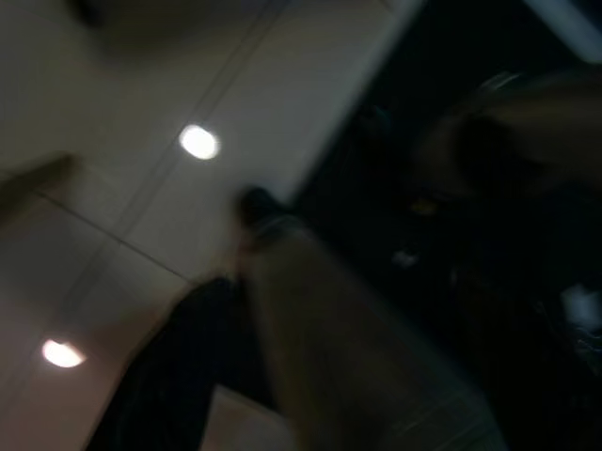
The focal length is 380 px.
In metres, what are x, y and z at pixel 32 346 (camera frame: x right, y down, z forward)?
(-0.459, 0.202, 0.637)

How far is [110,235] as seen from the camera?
0.633 meters

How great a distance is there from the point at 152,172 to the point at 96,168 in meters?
0.087

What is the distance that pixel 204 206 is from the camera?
671 mm

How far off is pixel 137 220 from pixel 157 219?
0.031 metres

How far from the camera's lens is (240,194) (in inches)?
26.80

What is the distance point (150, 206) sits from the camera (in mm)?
638

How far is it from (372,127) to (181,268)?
429mm

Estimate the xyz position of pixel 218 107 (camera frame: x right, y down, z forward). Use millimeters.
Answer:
(-150, -199, 648)

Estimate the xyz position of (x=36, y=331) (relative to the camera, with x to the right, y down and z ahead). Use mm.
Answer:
(-451, 176, 634)

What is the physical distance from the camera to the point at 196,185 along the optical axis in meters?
0.654

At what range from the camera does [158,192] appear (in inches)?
25.09

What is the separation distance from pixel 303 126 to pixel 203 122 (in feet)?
0.560

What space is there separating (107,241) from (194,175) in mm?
180

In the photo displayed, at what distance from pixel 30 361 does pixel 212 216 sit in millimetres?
386

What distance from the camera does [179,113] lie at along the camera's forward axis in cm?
63.1

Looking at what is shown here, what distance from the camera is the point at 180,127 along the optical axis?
2.097 ft

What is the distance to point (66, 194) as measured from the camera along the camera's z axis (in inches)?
24.27
